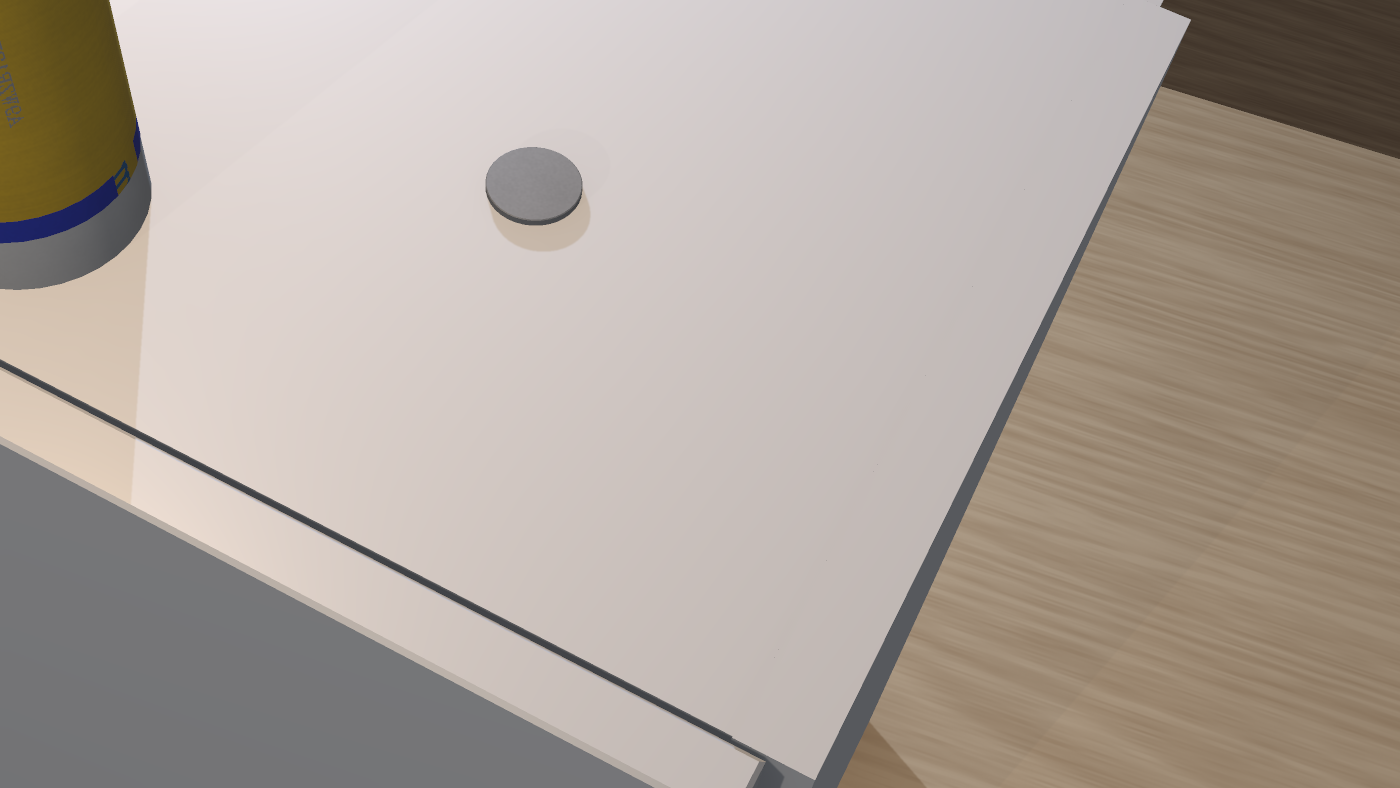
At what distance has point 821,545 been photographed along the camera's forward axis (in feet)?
1.108

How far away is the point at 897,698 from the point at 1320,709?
20.0cm

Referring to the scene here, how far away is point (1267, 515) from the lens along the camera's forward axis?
87.1 cm

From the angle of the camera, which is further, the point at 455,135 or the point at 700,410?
the point at 455,135

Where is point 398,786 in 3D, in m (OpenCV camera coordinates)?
(-0.064, 0.084, 0.374)

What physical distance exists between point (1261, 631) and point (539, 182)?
56.8 centimetres

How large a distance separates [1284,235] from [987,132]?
63.0cm

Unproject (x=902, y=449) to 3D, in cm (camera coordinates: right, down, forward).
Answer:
(4.1, 1.1, 35.2)

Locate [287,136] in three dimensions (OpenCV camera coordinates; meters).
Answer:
(-0.090, -0.056, 0.381)

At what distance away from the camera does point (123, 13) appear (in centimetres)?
39.6

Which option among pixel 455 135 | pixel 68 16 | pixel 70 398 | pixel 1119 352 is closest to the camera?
pixel 68 16

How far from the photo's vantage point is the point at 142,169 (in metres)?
0.358

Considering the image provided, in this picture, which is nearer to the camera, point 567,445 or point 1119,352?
point 567,445

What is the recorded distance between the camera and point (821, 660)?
323mm

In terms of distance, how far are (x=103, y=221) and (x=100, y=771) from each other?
202 mm

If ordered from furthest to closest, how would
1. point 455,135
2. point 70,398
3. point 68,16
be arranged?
1. point 455,135
2. point 70,398
3. point 68,16

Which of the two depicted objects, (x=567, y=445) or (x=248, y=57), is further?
(x=248, y=57)

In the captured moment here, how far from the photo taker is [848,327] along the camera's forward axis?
0.368 metres

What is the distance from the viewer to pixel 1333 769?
0.797m

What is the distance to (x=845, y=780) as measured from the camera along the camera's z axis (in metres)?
0.769

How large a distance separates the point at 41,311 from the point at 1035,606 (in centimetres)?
57.2

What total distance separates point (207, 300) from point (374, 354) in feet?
0.119

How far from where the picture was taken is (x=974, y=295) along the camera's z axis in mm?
376
